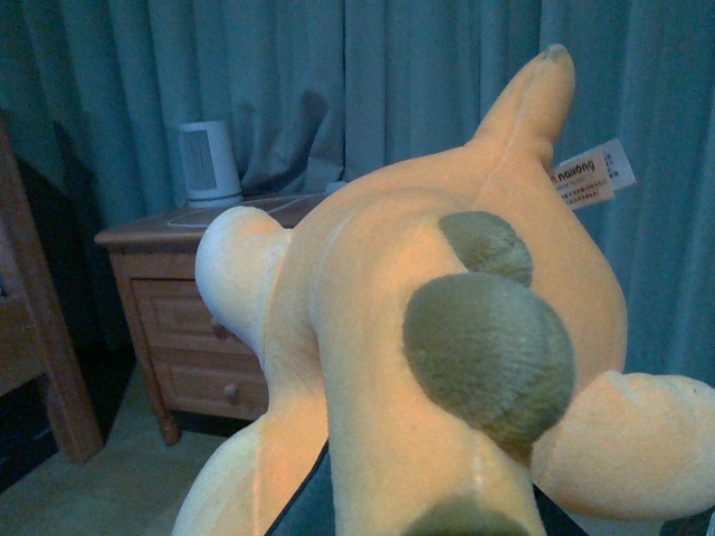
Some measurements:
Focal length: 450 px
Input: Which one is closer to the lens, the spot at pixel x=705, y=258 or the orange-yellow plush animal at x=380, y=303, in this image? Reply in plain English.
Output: Depth-wise, of the spot at pixel x=705, y=258 and the orange-yellow plush animal at x=380, y=303, the nearer is the orange-yellow plush animal at x=380, y=303.
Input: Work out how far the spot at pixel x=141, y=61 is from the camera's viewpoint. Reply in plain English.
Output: The spot at pixel x=141, y=61 is at a depth of 109.9 cm.
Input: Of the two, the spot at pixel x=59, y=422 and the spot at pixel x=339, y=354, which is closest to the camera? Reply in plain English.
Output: Of the spot at pixel x=59, y=422 and the spot at pixel x=339, y=354, the lower depth value goes to the spot at pixel x=339, y=354.
